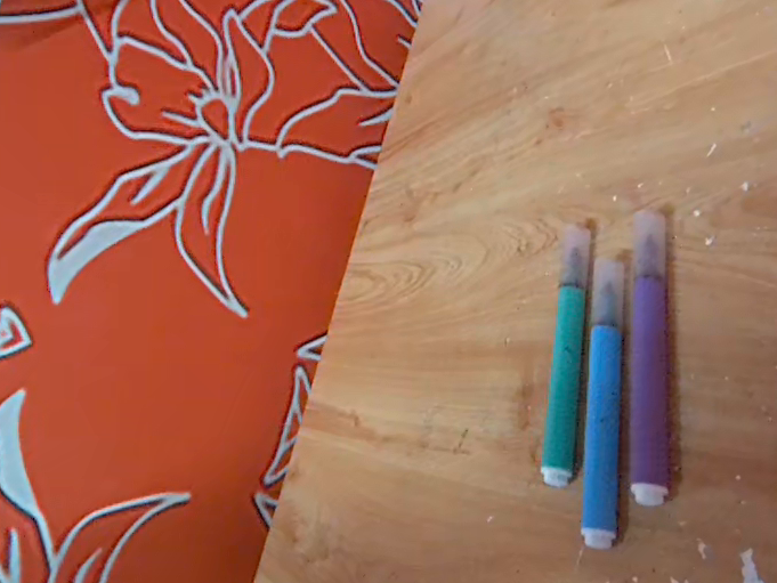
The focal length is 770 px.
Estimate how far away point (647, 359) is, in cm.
35.1
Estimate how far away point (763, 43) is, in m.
0.37
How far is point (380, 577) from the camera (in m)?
0.50
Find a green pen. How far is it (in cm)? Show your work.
Pixel: (557, 463)
Edge pixels: (556, 486), (581, 227)
Span in the image = √((581 − 556)² + (486 − 227)²) = 260 px
Actual span ≈ 13.6 cm
Depth = focal length × actual span / span in the image = 770 × 13.6 / 260 = 40.3 cm
